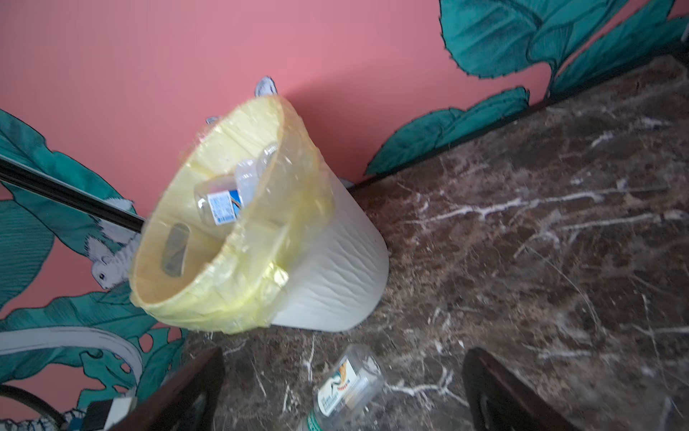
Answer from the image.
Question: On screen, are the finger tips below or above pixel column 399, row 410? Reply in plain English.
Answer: The finger tips appear above pixel column 399, row 410 in the photo.

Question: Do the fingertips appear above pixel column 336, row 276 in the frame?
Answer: No.

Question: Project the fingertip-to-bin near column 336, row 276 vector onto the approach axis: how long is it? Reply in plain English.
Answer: Around 7.4 in to go.

